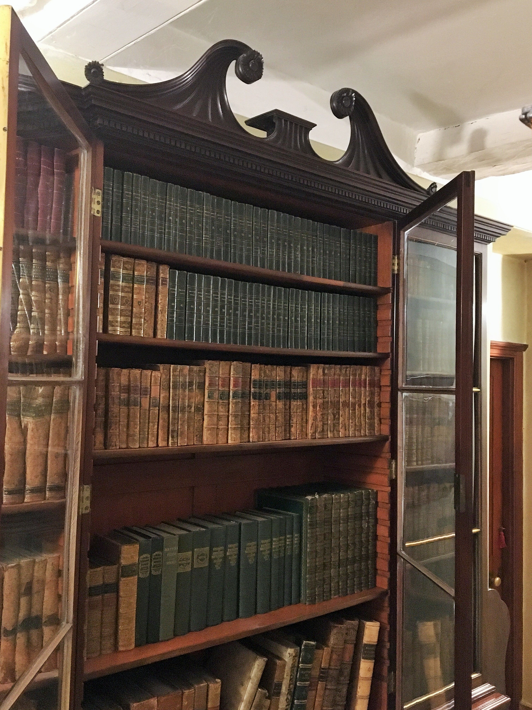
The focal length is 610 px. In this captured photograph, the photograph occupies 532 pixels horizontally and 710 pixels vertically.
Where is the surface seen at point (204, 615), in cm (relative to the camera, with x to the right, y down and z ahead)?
(-19, 79, 187)

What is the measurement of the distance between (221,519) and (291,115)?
1355 millimetres

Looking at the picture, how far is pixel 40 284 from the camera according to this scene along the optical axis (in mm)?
1238

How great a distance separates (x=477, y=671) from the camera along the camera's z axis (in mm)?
2709

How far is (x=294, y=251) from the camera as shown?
2.10 m

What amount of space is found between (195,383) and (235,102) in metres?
1.13

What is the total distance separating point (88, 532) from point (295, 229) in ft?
3.86

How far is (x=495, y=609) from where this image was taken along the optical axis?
8.95ft

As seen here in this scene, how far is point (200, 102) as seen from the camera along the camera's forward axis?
178 cm

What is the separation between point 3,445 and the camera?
897 mm

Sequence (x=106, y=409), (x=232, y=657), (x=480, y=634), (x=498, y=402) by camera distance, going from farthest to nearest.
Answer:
(x=498, y=402), (x=480, y=634), (x=232, y=657), (x=106, y=409)

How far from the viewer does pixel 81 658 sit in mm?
1504

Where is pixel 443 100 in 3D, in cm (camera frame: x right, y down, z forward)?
(76, -109, 261)

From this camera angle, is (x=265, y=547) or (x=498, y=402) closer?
(x=265, y=547)

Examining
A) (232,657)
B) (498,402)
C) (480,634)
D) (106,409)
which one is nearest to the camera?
(106,409)

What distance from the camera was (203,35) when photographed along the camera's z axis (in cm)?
215

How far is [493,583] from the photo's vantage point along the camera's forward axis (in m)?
3.81

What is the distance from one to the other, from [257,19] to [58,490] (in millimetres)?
1637

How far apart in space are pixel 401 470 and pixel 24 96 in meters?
1.82

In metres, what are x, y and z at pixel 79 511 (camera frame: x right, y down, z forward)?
(-0.46, 0.38, 1.50)

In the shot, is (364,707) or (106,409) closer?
(106,409)

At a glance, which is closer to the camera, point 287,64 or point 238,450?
point 238,450

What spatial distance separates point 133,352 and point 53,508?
2.33 feet
